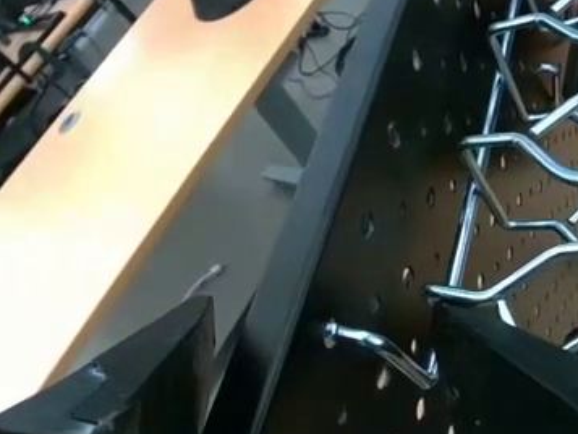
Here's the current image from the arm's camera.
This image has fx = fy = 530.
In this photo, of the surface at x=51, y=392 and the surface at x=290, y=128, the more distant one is the surface at x=290, y=128.
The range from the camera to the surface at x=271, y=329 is 10.0 cm.
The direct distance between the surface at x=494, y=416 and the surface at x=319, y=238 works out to 4.6 cm.
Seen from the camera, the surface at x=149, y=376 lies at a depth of 6.8 cm.
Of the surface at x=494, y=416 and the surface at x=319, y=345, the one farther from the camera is the surface at x=319, y=345.
